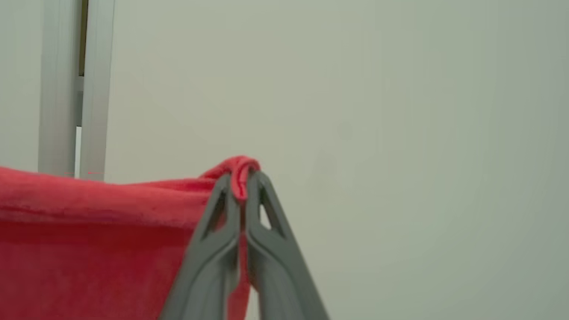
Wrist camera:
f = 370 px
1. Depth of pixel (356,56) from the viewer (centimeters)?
about 42.9 cm
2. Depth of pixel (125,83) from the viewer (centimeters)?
about 40.6 cm
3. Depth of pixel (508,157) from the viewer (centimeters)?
about 45.8 cm
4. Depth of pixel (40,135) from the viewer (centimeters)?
about 40.5 cm
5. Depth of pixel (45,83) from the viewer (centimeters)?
about 40.0 cm
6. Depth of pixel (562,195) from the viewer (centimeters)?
about 47.0 cm
